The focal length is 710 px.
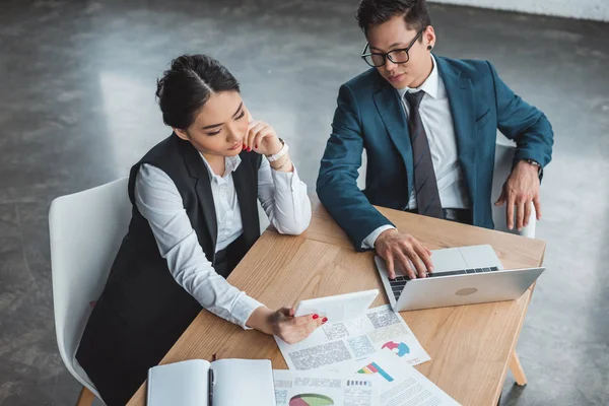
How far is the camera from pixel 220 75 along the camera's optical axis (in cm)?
181

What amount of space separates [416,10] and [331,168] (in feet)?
1.76

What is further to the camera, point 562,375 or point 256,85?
point 256,85

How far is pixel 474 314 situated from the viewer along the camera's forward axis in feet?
5.59

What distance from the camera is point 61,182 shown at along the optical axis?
3.84m

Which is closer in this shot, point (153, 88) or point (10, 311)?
point (10, 311)

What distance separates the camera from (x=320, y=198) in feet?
6.97

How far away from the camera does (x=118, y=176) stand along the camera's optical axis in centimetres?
388

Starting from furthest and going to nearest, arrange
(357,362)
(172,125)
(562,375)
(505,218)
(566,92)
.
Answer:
(566,92) → (562,375) → (505,218) → (172,125) → (357,362)

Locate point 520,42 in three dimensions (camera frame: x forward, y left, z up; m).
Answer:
(5.10, -1.56, 1.16)

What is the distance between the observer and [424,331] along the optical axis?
5.44 feet

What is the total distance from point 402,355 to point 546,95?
10.8 feet

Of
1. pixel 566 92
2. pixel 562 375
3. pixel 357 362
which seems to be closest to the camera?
pixel 357 362

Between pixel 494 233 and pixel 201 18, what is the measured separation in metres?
4.15

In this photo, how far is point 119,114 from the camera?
444 cm

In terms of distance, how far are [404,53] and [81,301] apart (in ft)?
3.95

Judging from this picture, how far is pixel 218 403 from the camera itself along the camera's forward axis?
4.78 feet

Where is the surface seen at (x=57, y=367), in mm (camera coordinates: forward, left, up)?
(2791, 978, -653)

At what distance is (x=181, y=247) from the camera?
1832 mm

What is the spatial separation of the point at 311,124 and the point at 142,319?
2.49 meters

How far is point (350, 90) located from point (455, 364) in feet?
3.30

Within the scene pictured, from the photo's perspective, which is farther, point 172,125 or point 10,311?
point 10,311

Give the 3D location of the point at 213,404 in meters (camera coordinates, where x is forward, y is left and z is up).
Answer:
(1.46, 0.19, -0.42)
